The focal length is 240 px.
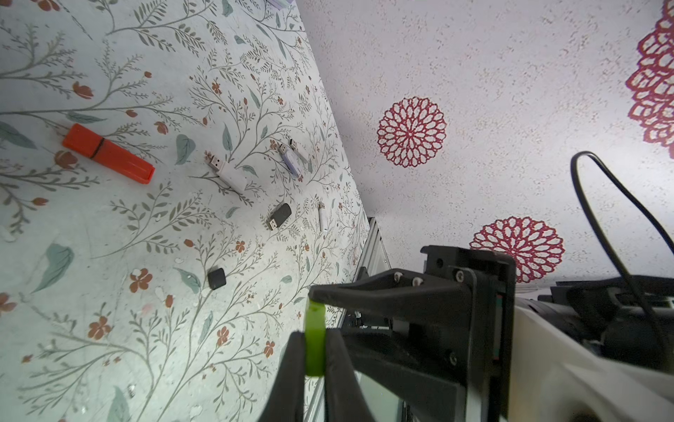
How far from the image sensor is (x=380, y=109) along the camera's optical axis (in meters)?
0.641

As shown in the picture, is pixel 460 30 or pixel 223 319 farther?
pixel 460 30

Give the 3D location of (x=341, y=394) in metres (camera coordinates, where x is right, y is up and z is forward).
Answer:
(0.006, -0.045, 0.062)

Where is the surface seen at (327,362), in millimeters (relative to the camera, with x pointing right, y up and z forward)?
(2, -45, 74)

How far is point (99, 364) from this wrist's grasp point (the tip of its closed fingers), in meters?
0.167

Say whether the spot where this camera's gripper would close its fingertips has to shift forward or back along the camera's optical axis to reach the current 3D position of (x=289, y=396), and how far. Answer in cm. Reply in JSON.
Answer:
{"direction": "back", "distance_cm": 3.4}

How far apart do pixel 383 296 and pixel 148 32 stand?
0.304m

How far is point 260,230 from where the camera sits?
31.5cm

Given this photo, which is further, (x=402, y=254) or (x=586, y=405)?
(x=402, y=254)

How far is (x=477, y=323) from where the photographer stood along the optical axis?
0.121 m

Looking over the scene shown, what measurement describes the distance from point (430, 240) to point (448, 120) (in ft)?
1.153

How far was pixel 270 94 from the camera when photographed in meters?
0.391

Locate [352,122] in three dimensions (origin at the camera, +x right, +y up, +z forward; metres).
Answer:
(0.093, 0.234, 0.679)

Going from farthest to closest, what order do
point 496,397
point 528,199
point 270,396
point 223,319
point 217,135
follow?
1. point 528,199
2. point 217,135
3. point 223,319
4. point 496,397
5. point 270,396

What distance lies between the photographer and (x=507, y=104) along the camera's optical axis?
542 millimetres

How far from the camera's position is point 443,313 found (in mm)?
126

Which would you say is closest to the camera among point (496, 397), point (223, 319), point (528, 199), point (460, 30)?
point (496, 397)

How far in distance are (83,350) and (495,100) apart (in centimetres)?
75.7

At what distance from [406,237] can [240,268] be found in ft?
2.102

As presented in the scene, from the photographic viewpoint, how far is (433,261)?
17.1cm

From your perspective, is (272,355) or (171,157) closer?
(171,157)

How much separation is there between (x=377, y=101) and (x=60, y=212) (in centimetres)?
64.0

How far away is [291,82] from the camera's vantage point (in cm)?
45.9

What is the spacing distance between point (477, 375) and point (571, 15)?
0.671 meters

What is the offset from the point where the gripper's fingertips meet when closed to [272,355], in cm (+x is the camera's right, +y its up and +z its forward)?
(-5.9, -11.9, 19.8)

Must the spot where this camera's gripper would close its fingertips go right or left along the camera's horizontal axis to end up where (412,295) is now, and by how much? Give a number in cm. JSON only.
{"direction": "right", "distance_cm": 5.0}

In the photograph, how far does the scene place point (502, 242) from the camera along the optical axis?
0.688 meters
